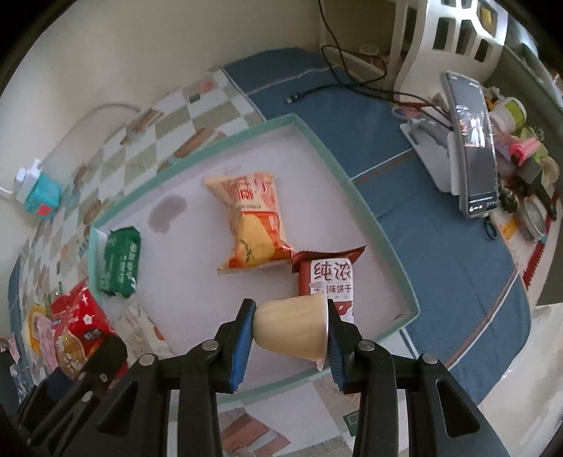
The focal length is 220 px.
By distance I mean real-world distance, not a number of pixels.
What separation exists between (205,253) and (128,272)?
0.091m

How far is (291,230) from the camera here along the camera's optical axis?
19.4cm

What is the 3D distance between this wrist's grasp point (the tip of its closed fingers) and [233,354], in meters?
0.061

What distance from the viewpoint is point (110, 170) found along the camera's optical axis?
0.872 feet

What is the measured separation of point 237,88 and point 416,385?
1.350ft

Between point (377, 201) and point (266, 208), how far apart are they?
0.365ft

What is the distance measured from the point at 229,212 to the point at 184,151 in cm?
15.0

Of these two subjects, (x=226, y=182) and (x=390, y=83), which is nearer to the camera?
(x=226, y=182)

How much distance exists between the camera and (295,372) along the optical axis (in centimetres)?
15.7

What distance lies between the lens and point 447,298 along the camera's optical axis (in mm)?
161

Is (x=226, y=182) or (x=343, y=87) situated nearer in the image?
(x=226, y=182)

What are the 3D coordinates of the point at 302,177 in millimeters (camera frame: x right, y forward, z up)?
(17, 210, 71)

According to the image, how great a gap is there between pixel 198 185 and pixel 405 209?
22.3cm

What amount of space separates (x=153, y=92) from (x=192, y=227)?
36.5 centimetres

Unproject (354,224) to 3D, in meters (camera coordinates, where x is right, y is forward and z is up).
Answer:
(0.063, 0.189, 0.021)

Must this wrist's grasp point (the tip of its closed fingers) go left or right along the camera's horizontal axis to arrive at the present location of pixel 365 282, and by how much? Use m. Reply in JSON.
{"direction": "right", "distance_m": 0.067}

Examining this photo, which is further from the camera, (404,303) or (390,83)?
(390,83)

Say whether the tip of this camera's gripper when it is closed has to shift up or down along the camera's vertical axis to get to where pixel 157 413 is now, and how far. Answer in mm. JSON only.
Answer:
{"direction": "down", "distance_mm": 16}

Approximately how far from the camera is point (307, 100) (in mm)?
254

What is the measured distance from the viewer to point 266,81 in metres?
0.280

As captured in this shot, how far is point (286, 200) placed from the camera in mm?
204

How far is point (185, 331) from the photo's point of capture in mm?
175

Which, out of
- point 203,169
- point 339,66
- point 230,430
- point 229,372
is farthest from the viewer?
point 339,66

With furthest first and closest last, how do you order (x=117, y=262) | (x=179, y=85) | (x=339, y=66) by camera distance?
(x=179, y=85), (x=339, y=66), (x=117, y=262)

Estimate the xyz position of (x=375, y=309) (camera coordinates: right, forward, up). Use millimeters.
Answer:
(76, 165, -52)

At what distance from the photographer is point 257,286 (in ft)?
0.597

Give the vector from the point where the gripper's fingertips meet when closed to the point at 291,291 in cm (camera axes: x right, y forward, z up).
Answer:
(0.4, 4.9, 0.0)
